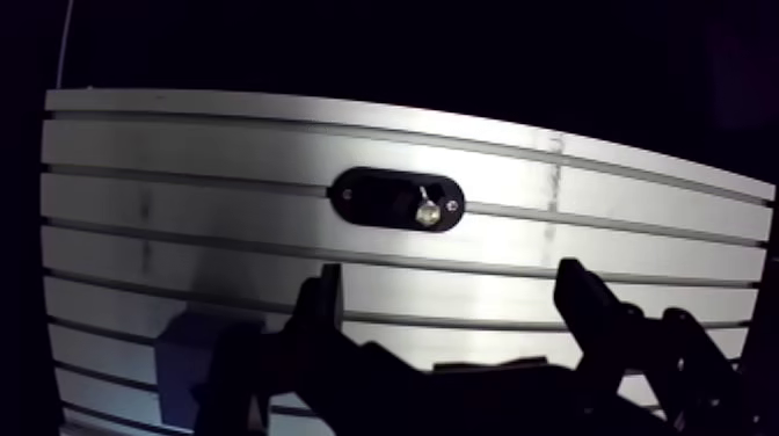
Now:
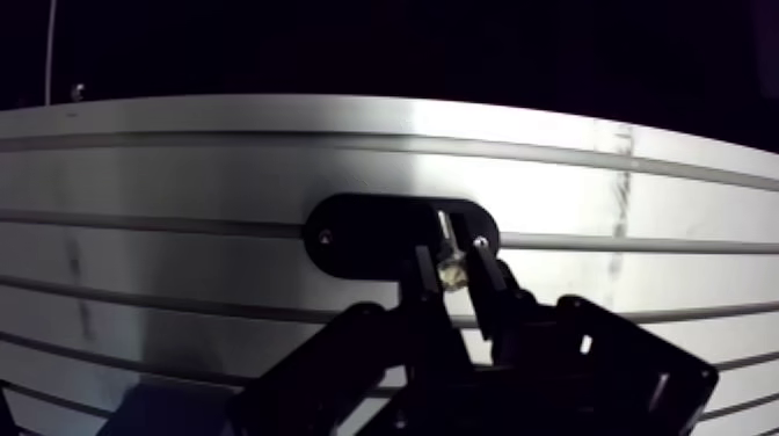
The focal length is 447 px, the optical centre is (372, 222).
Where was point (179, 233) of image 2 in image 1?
[238, 189]
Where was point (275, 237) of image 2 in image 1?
[310, 195]
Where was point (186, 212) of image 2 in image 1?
[245, 174]
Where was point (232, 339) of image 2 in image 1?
[269, 271]
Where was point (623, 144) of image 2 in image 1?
[554, 145]
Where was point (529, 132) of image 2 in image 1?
[487, 134]
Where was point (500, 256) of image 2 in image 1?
[464, 218]
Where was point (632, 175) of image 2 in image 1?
[562, 168]
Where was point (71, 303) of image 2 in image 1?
[136, 243]
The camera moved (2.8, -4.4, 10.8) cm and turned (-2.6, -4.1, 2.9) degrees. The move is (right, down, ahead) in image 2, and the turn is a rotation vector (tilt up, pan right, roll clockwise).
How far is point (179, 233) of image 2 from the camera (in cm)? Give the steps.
Match in image 1: (238, 189)
Lens distortion: too large to triangulate
Estimated depth ≈ 24.2 cm
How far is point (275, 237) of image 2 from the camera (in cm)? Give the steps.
Match in image 1: (310, 195)
Lens distortion: small
Corrected for the turn = (310, 195) rotated by (2.6, 4.1, -2.9) degrees = (340, 177)
Parallax in x = 340 - 275 = 65 px
Pixels from centre = 340 - 372 = -32 px
Depth = (focal length × move right - pixels from centre × move ahead) / parallax = (447 × 2.8 - (-32) × 10.8) / 65 = (1251.6 - (-345.6)) / 65 = 1597.2 / 65 = 24.6 cm
